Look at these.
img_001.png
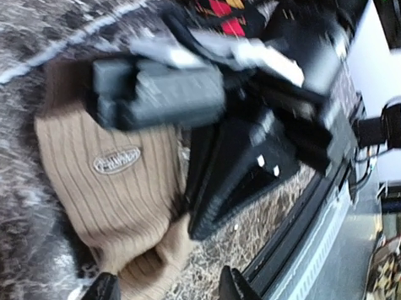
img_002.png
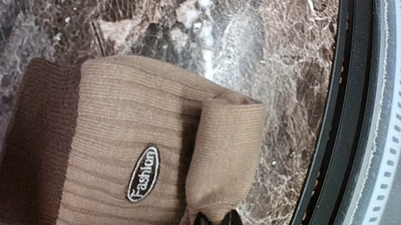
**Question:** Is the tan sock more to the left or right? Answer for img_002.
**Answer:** left

